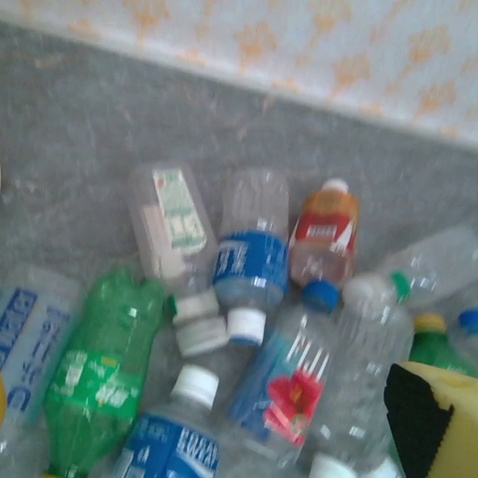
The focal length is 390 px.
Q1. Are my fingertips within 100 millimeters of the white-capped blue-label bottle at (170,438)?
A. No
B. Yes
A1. A. No

